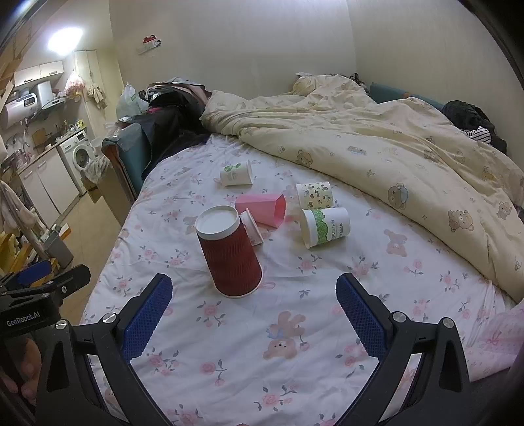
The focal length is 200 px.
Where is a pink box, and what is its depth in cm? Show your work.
Pixel: (266, 207)
Opposite edges: (260, 194), (260, 222)
Apparent span = 222 - 194 = 28 px
Actual span ≈ 5.6 cm
Depth = focal length · actual span / apparent span = 200 · 5.6 / 28 = 40.0 cm
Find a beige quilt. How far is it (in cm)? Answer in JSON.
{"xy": [399, 151], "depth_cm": 44.4}
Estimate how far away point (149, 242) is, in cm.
40.2
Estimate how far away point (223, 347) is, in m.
0.231
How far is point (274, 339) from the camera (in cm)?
23.2
